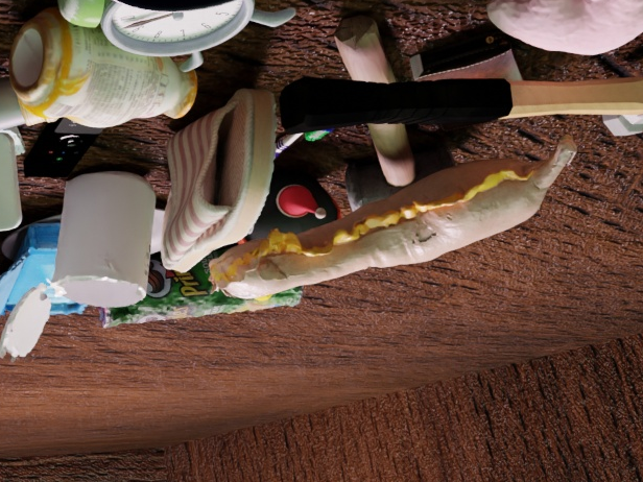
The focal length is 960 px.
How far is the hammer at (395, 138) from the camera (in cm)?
73.9
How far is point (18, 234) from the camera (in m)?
0.914
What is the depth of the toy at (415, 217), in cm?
74.0
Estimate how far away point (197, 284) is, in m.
1.007
